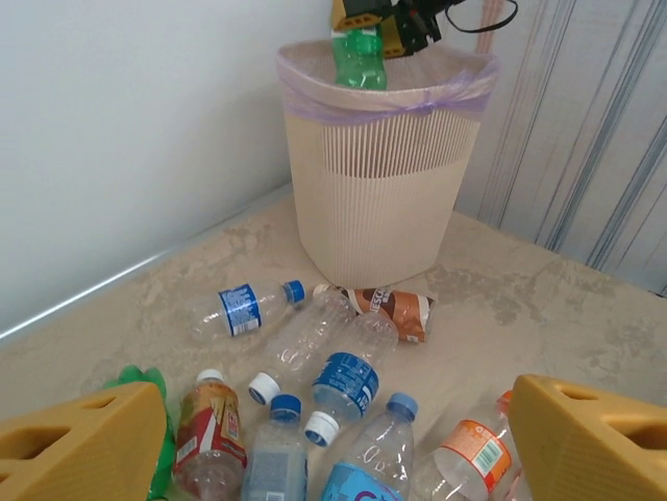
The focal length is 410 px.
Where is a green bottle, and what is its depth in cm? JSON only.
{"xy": [357, 47], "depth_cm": 46.4}
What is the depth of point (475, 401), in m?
0.471
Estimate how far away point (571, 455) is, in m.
0.070
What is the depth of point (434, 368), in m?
0.505
